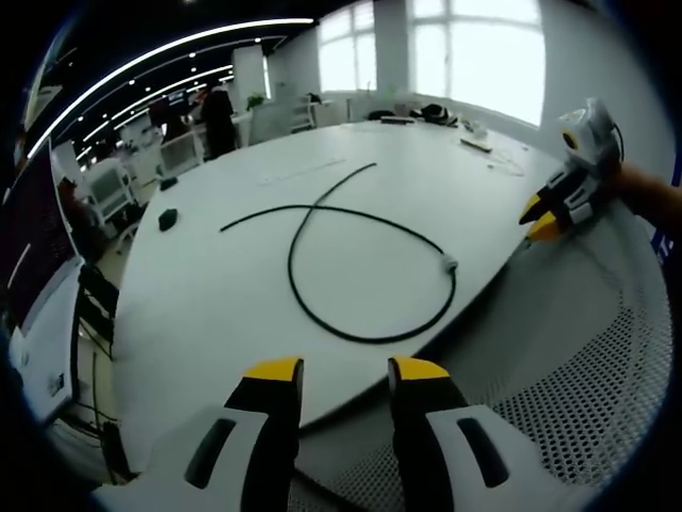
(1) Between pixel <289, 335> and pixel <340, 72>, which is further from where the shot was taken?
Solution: Pixel <340, 72>, by depth.
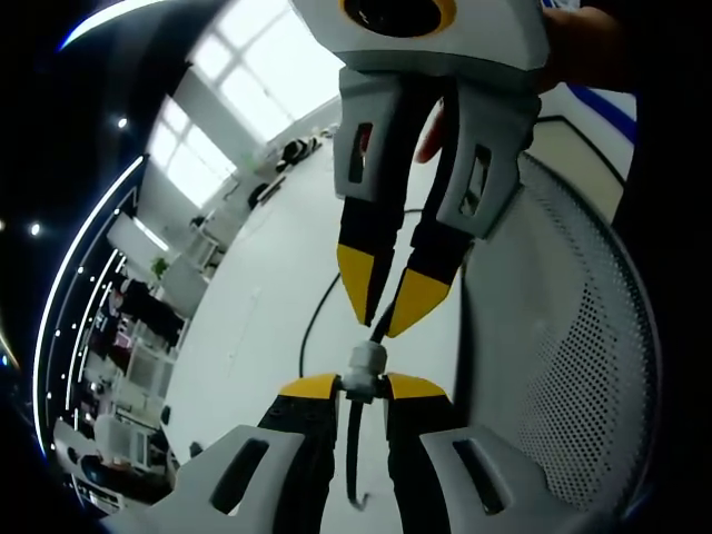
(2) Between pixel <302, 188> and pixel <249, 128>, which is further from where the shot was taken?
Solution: Pixel <249, 128>, by depth.
